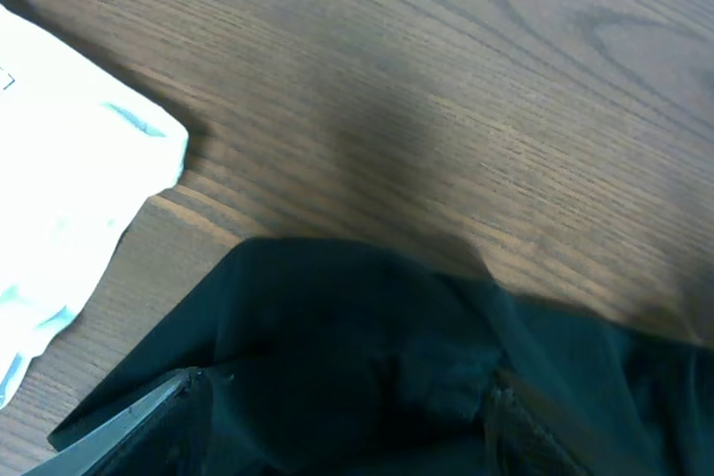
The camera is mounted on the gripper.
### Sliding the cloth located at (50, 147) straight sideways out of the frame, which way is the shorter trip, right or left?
Left.

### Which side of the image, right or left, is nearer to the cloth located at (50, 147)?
Left.

